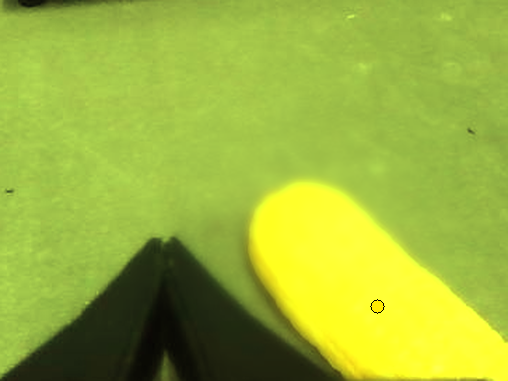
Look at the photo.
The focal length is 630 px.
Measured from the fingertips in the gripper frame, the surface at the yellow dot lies 6.2 cm to the right, 4.4 cm down and 5.4 cm forward.
